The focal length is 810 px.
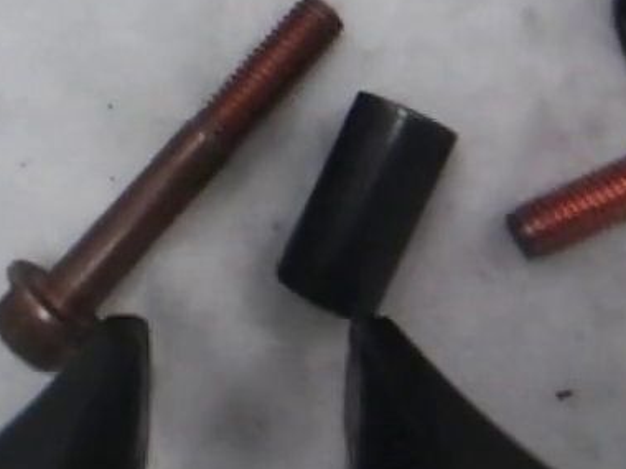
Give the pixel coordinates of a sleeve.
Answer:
(368, 206)

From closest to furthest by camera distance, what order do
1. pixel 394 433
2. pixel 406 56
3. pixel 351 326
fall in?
pixel 394 433, pixel 351 326, pixel 406 56

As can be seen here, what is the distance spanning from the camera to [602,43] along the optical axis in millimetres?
142

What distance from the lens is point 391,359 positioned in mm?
104

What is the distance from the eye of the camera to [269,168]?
140mm

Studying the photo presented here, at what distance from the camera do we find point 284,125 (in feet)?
0.46

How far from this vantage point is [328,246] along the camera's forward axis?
129 mm

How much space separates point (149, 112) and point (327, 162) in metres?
0.03

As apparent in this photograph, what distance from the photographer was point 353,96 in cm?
13.9

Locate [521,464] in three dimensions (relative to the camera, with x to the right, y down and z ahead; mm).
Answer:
(20, 22, 83)

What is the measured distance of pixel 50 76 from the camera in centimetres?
13.4

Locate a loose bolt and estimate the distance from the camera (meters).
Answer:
[162,180], 0.130 meters

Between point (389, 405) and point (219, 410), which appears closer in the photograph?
point (389, 405)

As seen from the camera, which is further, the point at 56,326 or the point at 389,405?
the point at 56,326

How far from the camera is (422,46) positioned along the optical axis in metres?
0.14

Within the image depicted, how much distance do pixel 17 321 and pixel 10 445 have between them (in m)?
0.05

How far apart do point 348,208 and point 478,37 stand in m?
0.04

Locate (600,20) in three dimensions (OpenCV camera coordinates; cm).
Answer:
(5.0, -3.7, 14.1)

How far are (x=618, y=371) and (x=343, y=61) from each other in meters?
0.07
